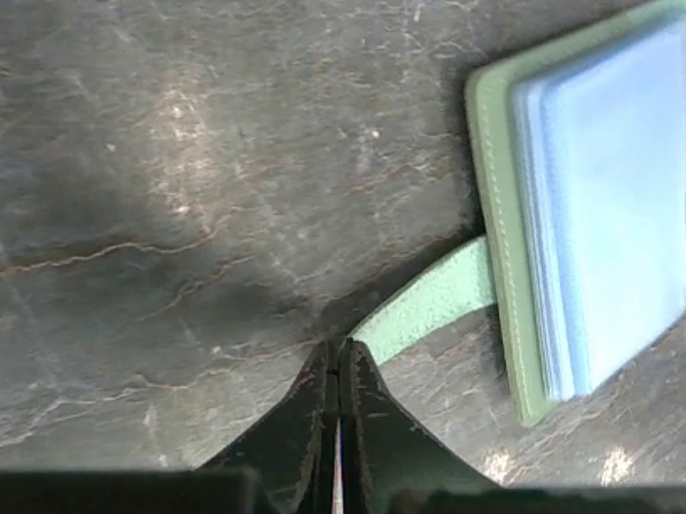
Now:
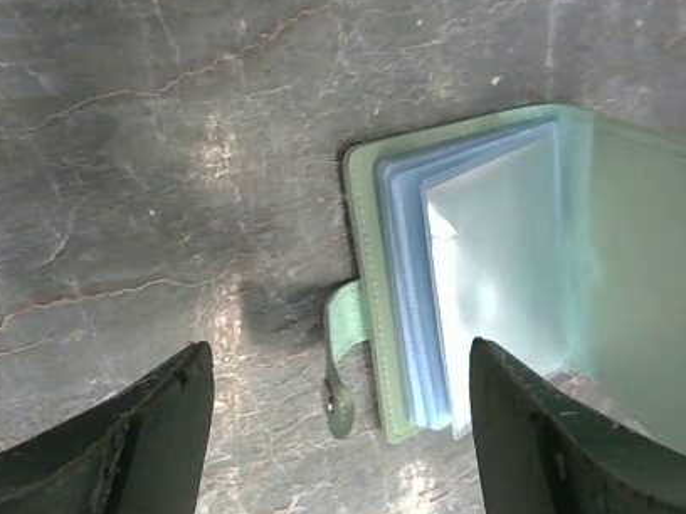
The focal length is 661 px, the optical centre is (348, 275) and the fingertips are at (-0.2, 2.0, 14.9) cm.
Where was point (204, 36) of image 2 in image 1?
out of view
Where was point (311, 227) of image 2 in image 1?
[329, 173]
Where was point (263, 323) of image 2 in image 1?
[264, 301]
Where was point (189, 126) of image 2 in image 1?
[164, 22]
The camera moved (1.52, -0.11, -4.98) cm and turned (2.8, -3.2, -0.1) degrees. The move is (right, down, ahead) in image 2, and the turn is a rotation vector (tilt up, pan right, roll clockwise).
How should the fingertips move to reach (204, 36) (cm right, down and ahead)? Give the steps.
Match in image 1: out of view, so can't triangulate
Depth by eye ~ 17.0 cm
Right of the camera = (x - centre x) * depth / focal length = (204 - 348) * 17.0 / 661 = -3.7 cm
Down from the camera = (y - centre y) * depth / focal length = (36 - 275) * 17.0 / 661 = -6.1 cm
From the fingertips = (right, down, depth) - fingertips = (-3.7, -6.1, 17.0) - (-0.2, 2.0, 14.9) = (-3.5, -8.1, 2.1) cm
Would the fingertips close on that exact spot? no
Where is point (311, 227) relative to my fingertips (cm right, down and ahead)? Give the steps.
Match in image 1: (329, 173)
Lens distortion: small
With the camera's turn undone = (329, 173) rotated by (-2.8, 3.2, 0.1) degrees = (366, 206)
Parallax in x = 366 - 311 = 55 px
Pixels from centre = 366 - 348 = 18 px
Depth = (focal length * move right - pixels from centre * move ahead) / parallax = (661 * 1.52 - 18 * (-4.98)) / 55 = (1004.72 - (-89.64)) / 55 = 1094.36 / 55 = 19.9 cm
Right of the camera = (x - centre x) * depth / focal length = (311 - 348) * 19.9 / 661 = -1.1 cm
Down from the camera = (y - centre y) * depth / focal length = (227 - 275) * 19.9 / 661 = -1.4 cm
From the fingertips = (right, down, depth) - fingertips = (-1.1, -1.4, 19.9) - (-0.2, 2.0, 14.9) = (-0.9, -3.4, 5.0) cm
Would the fingertips close on that exact spot? no
